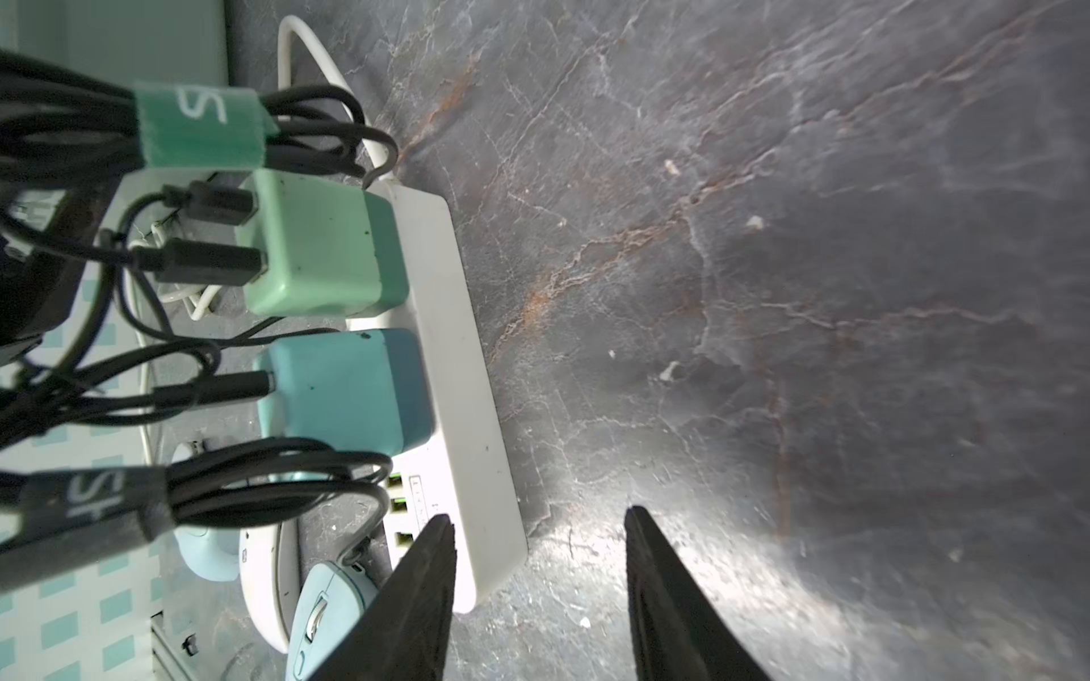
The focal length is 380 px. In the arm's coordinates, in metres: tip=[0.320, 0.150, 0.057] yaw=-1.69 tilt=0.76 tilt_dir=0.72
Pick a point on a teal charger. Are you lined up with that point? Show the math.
Teal charger: at (349, 395)
Going straight down, the gripper lands at: (617, 484)
Offset right in the image ≈ -0.059 m
Offset up in the image ≈ 0.031 m
Image right, in the arm's axes = (cos(yaw), sin(yaw)) = (cos(-1.69), sin(-1.69)) = (-0.119, -0.993)
Image up, in the arm's axes = (-sin(yaw), cos(yaw)) = (0.993, -0.119)
Move = offset right · image right + offset up · image up = -0.059 · (-0.119, -0.993) + 0.031 · (0.993, -0.119) = (0.038, 0.055) m
Goal = tip + move = (0.320, 0.150) + (0.038, 0.055) = (0.358, 0.205) m
Length of the move = √(0.038² + 0.055²) = 0.067 m
Lined up (within 0.02 m)? 0.067 ≥ 0.02, so no
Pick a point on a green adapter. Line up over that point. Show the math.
Green adapter: at (319, 228)
Going straight down, the gripper lands at: (617, 484)
Offset right in the image ≈ -0.071 m
Offset up in the image ≈ 0.080 m
Image right, in the arm's axes = (cos(yaw), sin(yaw)) = (cos(-1.69), sin(-1.69)) = (-0.119, -0.993)
Image up, in the arm's axes = (-sin(yaw), cos(yaw)) = (0.993, -0.119)
Move = offset right · image right + offset up · image up = -0.071 · (-0.119, -0.993) + 0.080 · (0.993, -0.119) = (0.088, 0.061) m
Goal = tip + move = (0.320, 0.150) + (0.088, 0.061) = (0.408, 0.211) m
Length of the move = √(0.088² + 0.061²) = 0.107 m
Lined up to begin with (within 0.02 m)? 0.107 ≥ 0.02, so no
